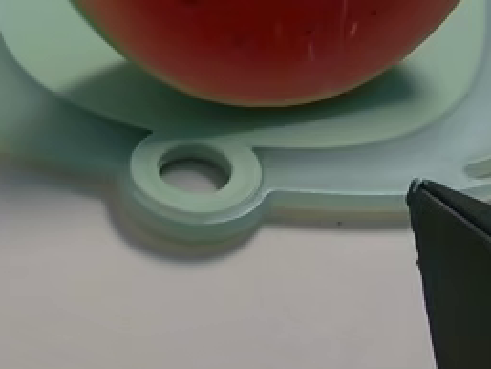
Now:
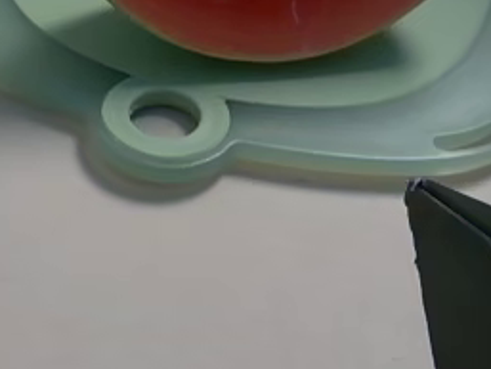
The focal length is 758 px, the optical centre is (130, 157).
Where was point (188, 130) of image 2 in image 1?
[220, 183]
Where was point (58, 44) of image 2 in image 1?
[72, 106]
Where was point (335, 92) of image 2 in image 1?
[357, 130]
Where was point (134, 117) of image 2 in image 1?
[163, 174]
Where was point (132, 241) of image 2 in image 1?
[181, 304]
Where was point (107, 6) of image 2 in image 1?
[122, 63]
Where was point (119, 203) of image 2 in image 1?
[160, 265]
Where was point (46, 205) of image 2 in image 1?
[86, 274]
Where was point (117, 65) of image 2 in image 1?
[137, 122]
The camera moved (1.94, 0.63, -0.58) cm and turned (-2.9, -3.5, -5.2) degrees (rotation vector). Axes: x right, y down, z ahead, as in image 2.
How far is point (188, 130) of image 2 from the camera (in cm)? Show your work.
In image 1: (220, 183)
Lens distortion: small
With the camera's turn undone = (220, 183) rotated by (2.9, 3.5, 5.2) degrees = (266, 155)
Parallax in x = 266 - 188 = 78 px
Pixels from centre = 266 - 130 = 136 px
Depth = (focal length * move right - pixels from centre * move ahead) / parallax = (758 * 1.94 - 136 * (-0.58)) / 78 = (1470.52 - (-78.88)) / 78 = 1549.4 / 78 = 19.9 cm
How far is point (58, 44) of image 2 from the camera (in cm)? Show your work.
In image 1: (72, 106)
Lens distortion: small
With the camera's turn undone = (72, 106) rotated by (2.9, 3.5, 5.2) degrees = (125, 65)
Parallax in x = 125 - 58 = 67 px
Pixels from centre = 125 - 130 = -5 px
Depth = (focal length * move right - pixels from centre * move ahead) / parallax = (758 * 1.94 - (-5) * (-0.58)) / 67 = (1470.52 - 2.9) / 67 = 1467.62 / 67 = 21.9 cm
